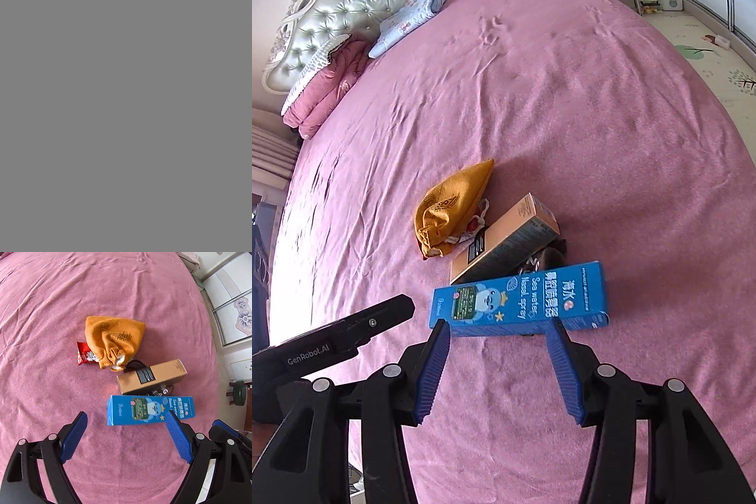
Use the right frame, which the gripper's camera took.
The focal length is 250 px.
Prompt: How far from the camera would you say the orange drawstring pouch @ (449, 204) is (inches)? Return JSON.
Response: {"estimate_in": 11.2}

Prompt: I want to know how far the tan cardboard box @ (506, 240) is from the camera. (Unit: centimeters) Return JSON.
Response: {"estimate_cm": 22.3}

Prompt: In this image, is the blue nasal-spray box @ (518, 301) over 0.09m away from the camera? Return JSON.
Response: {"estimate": true}

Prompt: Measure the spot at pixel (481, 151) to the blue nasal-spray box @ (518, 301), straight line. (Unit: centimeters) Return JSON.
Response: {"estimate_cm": 23.0}

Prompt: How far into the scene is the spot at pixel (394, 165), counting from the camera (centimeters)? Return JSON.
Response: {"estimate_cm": 44.3}

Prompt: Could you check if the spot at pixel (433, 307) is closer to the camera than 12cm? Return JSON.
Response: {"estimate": false}

